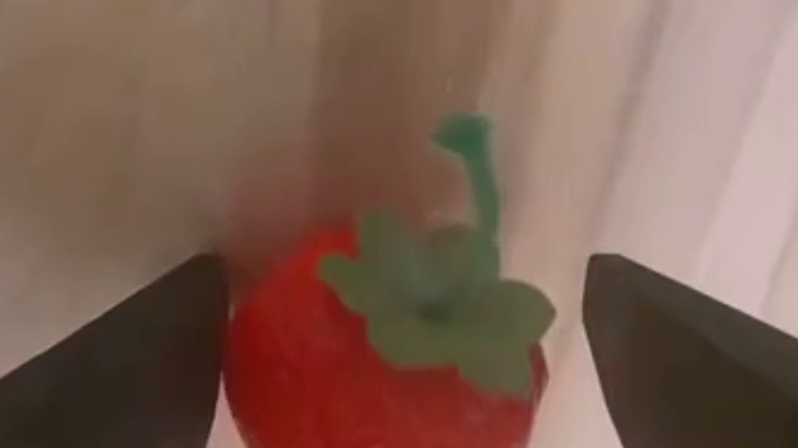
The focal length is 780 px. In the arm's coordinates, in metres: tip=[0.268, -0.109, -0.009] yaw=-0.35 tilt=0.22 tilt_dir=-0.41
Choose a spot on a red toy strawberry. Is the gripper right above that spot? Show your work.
Red toy strawberry: pixel (384, 382)
Going straight down, the gripper lands at: (418, 278)
Gap right in the picture ≈ -0.010 m
Gap up in the picture ≈ -0.001 m
Picture right, in the arm's axes = (cos(yaw), sin(yaw)) = (cos(-0.35), sin(-0.35)) = (0.939, -0.343)
Picture up, in the arm's axes = (-sin(yaw), cos(yaw)) = (0.343, 0.939)
Move = gap right · picture right + gap up · picture up = -0.010 · (0.939, -0.343) + (-0.001) · (0.343, 0.939) = (-0.010, 0.002) m
Goal = tip + move = (0.268, -0.109) + (-0.010, 0.002) = (0.258, -0.107) m
Distance to move = √((-0.010)² + 0.002²) = 0.010 m
Lined up (within 0.02 m)? 0.010 < 0.02, so yes
